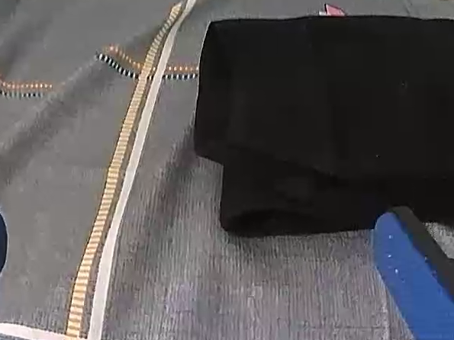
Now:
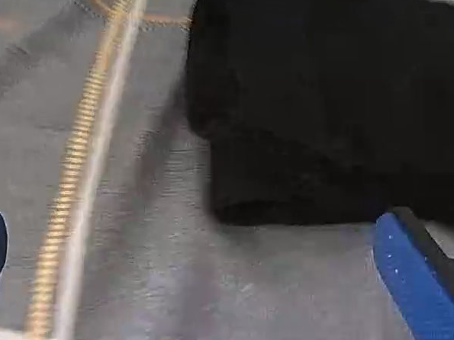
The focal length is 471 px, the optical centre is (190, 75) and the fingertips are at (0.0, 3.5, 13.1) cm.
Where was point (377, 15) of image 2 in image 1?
[376, 40]
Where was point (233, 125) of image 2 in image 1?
[239, 151]
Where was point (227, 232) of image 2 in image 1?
[240, 243]
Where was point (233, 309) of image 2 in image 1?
[246, 310]
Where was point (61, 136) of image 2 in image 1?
[96, 173]
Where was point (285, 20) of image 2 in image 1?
[279, 55]
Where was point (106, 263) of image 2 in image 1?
[133, 274]
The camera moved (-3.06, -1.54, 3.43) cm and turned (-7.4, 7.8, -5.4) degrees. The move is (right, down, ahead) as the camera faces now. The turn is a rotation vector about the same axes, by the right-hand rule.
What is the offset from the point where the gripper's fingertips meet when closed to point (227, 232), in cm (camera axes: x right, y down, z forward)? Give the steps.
In image 1: (240, 243)
Lens distortion: small
Corrected for the turn = (240, 243) rotated by (7.4, -7.8, 5.4) degrees = (162, 178)
Shift in x = 162 - 227 = -65 px
Pixels from centre = 162 - 190 = -28 px
Depth = (focal length · move right - pixels from centre · move ahead) / shift = (471 · (-3.06) - (-28) · 3.43) / (-65) = (-1441.26 - (-96.04)) / (-65) = -1345.22 / (-65) = 20.7 cm
Right of the camera ≈ 1.7 cm
Down from the camera ≈ 7.2 cm
Offset = (right, down, depth) - fingertips = (1.7, 7.2, 20.7) - (0.0, 3.5, 13.1) = (1.7, 3.7, 7.6) cm
Would the fingertips close on that exact spot? no
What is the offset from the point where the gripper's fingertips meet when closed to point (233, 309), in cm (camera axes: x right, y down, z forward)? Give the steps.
In image 1: (246, 310)
Lens distortion: large, but it has little effect on this depth
Corrected for the turn = (246, 310) rotated by (7.4, -7.8, 5.4) degrees = (162, 239)
Shift in x = 162 - 233 = -71 px
Pixels from centre = 162 - 190 = -28 px
Depth = (focal length · move right - pixels from centre · move ahead) / shift = (471 · (-3.06) - (-28) · 3.43) / (-71) = (-1441.26 - (-96.04)) / (-71) = -1345.22 / (-71) = 18.9 cm
Right of the camera ≈ 1.9 cm
Down from the camera ≈ 10.3 cm
Offset = (right, down, depth) - fingertips = (1.9, 10.3, 18.9) - (0.0, 3.5, 13.1) = (1.9, 6.8, 5.8) cm
Would the fingertips close on that exact spot? no
